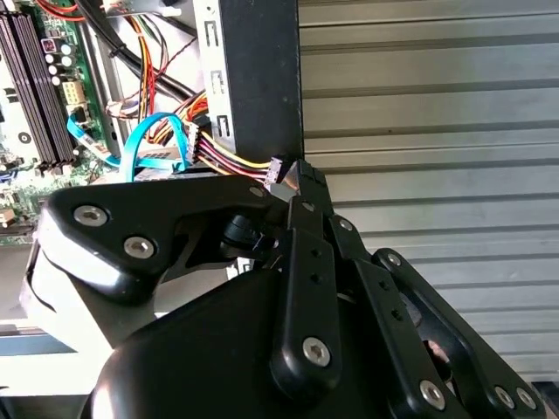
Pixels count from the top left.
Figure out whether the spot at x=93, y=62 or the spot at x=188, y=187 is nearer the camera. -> Should be the spot at x=188, y=187.
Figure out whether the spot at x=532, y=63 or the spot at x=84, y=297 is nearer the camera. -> Should be the spot at x=84, y=297.
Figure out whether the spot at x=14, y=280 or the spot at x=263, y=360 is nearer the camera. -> Should be the spot at x=263, y=360.
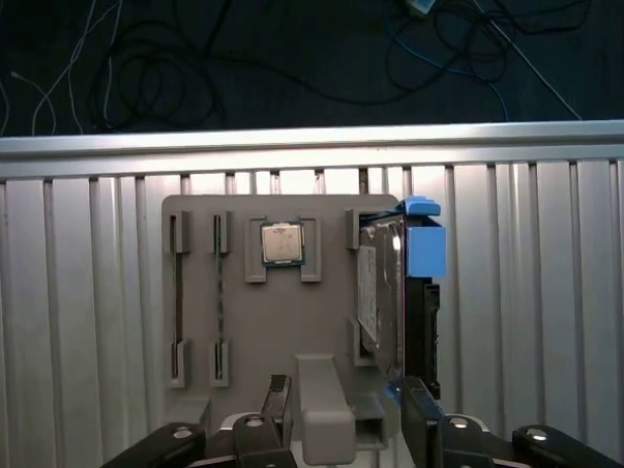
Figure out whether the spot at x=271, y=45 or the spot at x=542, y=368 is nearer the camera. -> Should be the spot at x=542, y=368.
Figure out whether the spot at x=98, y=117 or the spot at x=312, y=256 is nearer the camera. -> Should be the spot at x=312, y=256.
